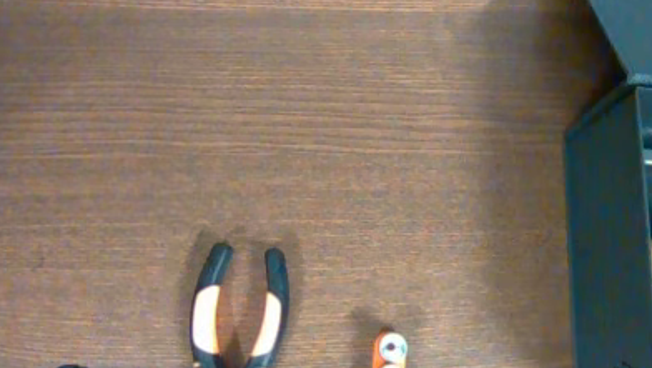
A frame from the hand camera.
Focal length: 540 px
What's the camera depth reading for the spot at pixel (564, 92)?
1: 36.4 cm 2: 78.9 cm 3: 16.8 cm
1
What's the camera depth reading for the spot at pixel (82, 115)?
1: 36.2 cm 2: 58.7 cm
1
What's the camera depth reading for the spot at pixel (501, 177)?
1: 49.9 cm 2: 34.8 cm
2
